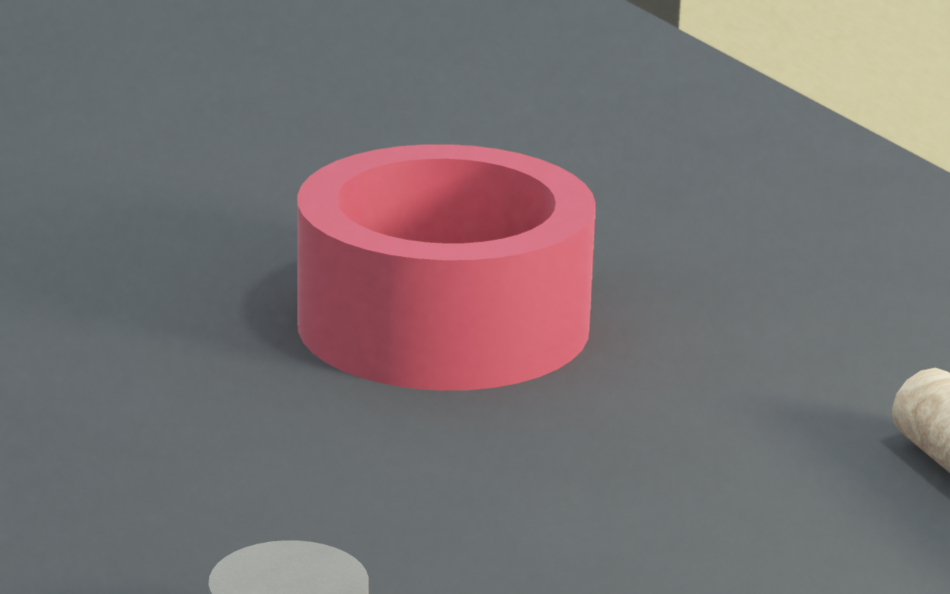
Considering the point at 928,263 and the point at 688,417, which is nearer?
the point at 688,417

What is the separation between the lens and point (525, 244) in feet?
2.983

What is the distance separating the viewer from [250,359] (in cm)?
93.3

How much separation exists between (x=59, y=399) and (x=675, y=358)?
21.2 centimetres

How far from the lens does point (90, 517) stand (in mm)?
831

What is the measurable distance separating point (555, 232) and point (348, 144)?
21.7 cm

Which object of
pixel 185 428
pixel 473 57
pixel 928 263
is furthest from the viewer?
pixel 473 57

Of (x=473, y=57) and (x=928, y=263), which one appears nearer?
(x=928, y=263)

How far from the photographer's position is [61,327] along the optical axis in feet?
3.124

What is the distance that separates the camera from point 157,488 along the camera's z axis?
0.849 m

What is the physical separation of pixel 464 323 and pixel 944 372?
0.158 metres

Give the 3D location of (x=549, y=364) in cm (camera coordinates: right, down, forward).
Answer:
(2.5, 2.3, 92.9)

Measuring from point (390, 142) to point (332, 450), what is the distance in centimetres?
27.0

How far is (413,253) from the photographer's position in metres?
0.900

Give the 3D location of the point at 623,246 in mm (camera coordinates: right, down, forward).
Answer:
(56, -19, 1030)

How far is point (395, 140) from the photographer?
1.122 metres

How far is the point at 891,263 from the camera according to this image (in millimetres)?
1022

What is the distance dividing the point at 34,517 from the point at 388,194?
0.207 meters

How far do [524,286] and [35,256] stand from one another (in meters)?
0.205

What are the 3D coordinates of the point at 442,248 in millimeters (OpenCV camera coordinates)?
(-11, -16, 904)

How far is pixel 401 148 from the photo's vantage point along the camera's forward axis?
98.5 cm

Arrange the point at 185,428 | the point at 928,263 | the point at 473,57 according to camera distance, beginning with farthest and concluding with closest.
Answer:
the point at 473,57 → the point at 928,263 → the point at 185,428
